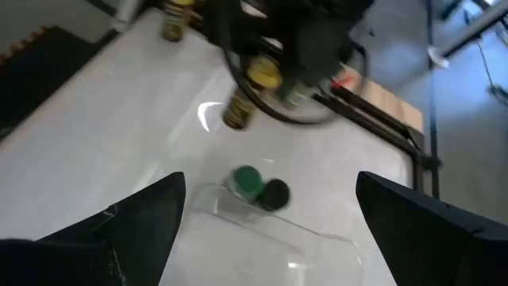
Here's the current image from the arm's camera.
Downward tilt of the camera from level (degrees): 56°
